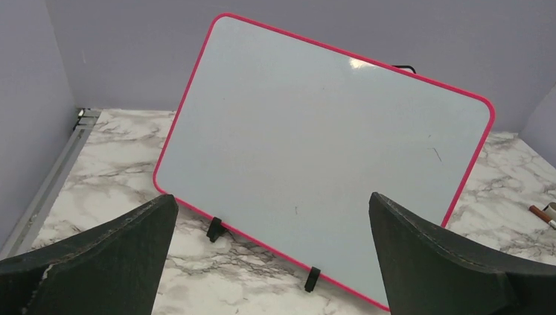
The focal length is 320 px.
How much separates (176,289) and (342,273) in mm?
221

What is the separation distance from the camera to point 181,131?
1.663 ft

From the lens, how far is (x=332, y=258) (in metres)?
0.433

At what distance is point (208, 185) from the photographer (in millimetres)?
491

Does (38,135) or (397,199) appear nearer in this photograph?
(397,199)

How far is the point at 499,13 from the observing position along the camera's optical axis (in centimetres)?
70.5

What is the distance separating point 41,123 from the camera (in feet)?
1.875

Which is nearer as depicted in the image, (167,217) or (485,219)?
(167,217)

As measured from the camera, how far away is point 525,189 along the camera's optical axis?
0.714m

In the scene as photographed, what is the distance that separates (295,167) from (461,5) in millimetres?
556

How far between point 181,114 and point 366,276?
35.9 cm

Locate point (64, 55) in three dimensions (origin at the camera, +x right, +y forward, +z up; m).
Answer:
(-0.422, 0.646, 0.202)

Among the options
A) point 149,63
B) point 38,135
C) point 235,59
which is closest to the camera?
point 235,59

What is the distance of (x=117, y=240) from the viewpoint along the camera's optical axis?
96mm

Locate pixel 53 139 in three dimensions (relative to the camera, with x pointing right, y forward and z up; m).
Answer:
(-0.421, 0.613, 0.033)

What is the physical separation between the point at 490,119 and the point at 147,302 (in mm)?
421

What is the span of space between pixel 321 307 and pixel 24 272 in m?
0.426

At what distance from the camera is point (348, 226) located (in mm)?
429

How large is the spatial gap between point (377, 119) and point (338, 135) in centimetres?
5.6

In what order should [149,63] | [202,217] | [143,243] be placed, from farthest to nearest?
[149,63], [202,217], [143,243]

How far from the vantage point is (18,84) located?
508mm

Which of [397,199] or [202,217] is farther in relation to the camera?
[202,217]

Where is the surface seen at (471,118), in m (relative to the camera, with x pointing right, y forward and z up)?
(0.240, 0.391, 0.049)
